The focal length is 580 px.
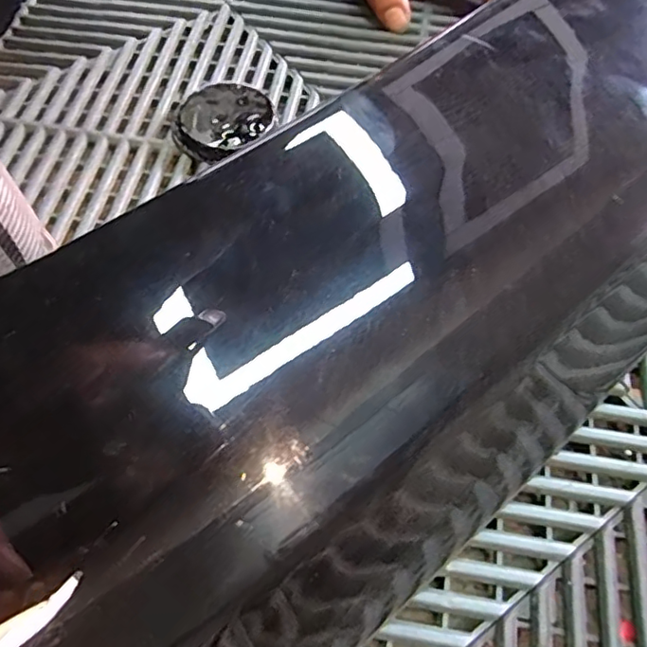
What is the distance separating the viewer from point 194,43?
1.284ft

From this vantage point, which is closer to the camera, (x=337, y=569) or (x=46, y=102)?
(x=337, y=569)

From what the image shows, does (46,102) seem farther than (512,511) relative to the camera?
Yes

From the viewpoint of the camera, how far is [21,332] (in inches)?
6.50

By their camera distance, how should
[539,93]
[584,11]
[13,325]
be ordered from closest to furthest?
[13,325] < [539,93] < [584,11]

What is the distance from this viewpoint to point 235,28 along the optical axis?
0.402 metres

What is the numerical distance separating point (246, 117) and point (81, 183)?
0.337 ft

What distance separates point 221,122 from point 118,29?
0.130 metres

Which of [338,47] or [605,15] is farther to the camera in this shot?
[338,47]

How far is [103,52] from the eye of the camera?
14.99 inches

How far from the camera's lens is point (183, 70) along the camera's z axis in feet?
1.251

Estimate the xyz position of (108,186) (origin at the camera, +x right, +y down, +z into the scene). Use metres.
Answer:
(-0.124, -0.079, 0.331)

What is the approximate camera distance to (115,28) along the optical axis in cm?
39.5

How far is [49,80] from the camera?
369mm

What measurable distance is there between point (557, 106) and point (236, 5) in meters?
0.286

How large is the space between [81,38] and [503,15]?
0.959ft

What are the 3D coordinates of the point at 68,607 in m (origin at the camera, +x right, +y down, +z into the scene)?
(-0.072, 0.080, 0.162)

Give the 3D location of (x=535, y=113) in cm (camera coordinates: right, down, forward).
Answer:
(8.2, -8.1, 22.1)

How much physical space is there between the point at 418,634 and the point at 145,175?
27.4 centimetres

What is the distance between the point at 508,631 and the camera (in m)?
0.218

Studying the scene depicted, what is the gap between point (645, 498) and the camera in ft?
0.806

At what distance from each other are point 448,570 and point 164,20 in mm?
388

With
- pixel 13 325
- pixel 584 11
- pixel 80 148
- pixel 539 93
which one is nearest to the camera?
pixel 13 325
